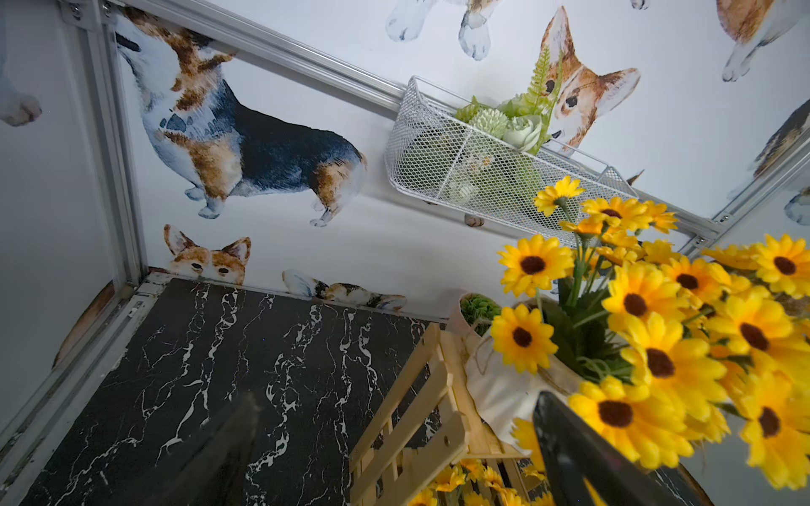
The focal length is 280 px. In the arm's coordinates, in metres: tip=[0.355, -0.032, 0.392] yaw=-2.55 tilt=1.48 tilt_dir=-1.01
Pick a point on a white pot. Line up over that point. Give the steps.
White pot: at (504, 391)
Where the gripper would land: below the picture
Offset right in the picture ≈ 0.108 m
Offset up in the picture ≈ 0.068 m
Picture right, in the arm's axes = (cos(yaw), sin(yaw)) = (cos(-2.55), sin(-2.55)) = (-0.830, -0.558)
Picture up, in the arm's axes = (-sin(yaw), cos(yaw)) = (0.558, -0.830)
Move = offset right · picture right + offset up · picture up = 0.108 · (-0.830, -0.558) + 0.068 · (0.558, -0.830) = (-0.052, -0.117) m
Goal = tip + move = (0.355, -0.032) + (-0.052, -0.117) = (0.303, -0.149) m
Length of the move = √((-0.052)² + (-0.117)²) = 0.128 m
Lined up before the move (within 0.02 m)? 0.128 ≥ 0.02, so no
